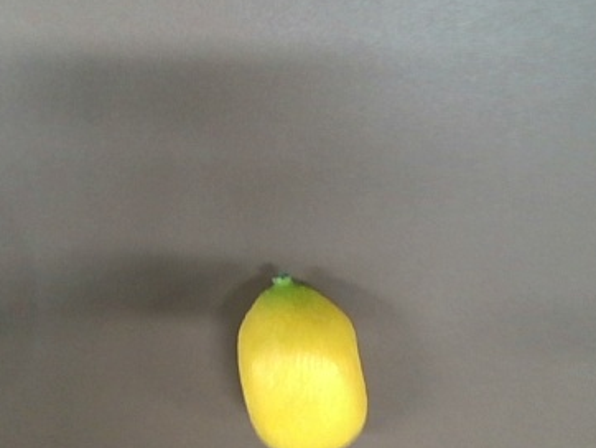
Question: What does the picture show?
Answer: A yellow lemon with a green stem end lies on a plain grayish-brown surface with soft shadows.

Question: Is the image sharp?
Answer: No, slightly blurry and grainy

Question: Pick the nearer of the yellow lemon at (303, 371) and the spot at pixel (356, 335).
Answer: yellow lemon at (303, 371)

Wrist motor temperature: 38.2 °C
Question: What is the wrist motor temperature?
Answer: The wrist motor temperature is 38.2 °C.

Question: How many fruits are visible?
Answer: One

